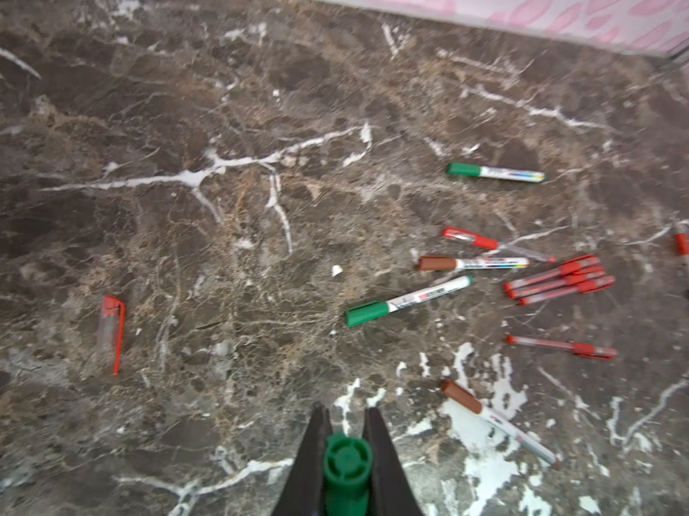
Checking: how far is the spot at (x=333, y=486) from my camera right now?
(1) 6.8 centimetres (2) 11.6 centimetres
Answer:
1
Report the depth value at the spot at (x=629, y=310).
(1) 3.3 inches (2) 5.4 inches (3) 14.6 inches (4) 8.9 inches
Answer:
3
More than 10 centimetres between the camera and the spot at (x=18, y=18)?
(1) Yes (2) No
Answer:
1
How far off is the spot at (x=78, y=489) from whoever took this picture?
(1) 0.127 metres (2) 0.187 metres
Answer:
2
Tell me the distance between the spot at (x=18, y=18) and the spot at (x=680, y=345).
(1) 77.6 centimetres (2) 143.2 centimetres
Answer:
1
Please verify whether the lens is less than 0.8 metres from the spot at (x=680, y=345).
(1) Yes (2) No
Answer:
1
